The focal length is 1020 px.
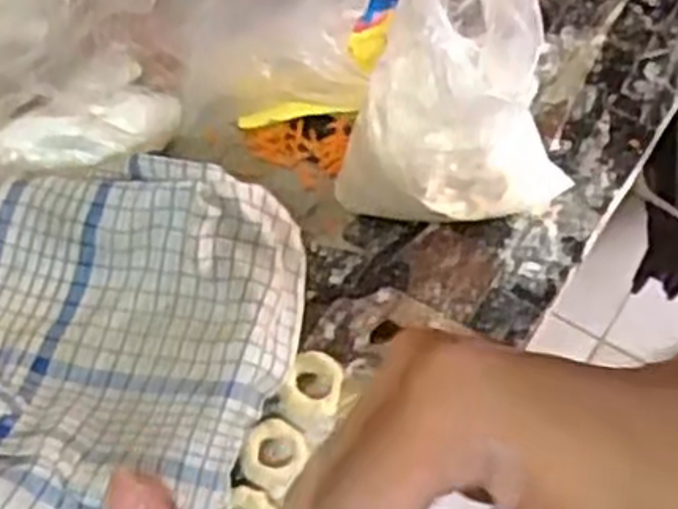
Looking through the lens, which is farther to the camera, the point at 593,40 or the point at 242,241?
the point at 593,40

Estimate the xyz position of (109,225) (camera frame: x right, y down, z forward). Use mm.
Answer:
(-147, -18, 672)

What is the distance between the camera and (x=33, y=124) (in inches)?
29.72

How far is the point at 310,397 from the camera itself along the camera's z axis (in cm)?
70.7

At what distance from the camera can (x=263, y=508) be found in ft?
2.201

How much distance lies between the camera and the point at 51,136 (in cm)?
75.7

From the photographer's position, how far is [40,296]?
68.1 cm

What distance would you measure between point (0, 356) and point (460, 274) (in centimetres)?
32.4

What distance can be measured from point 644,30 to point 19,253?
0.518m

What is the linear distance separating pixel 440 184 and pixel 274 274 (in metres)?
0.129

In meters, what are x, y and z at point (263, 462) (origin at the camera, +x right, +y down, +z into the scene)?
(-0.051, 0.140, 0.684)

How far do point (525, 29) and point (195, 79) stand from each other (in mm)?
272

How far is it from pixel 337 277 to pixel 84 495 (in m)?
0.257

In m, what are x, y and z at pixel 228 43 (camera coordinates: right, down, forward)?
(-0.080, -0.153, 0.770)

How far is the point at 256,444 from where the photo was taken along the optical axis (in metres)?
0.689

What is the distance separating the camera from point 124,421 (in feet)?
2.102

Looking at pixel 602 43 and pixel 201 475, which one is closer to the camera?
pixel 201 475

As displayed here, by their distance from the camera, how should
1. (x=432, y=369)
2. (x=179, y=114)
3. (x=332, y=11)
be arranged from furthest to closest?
(x=179, y=114), (x=332, y=11), (x=432, y=369)

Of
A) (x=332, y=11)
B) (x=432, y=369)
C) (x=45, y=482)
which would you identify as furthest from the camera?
(x=332, y=11)

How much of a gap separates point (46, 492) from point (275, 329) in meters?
0.174

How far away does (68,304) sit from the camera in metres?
0.682

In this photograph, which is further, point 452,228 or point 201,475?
point 452,228

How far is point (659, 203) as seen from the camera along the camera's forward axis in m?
1.211
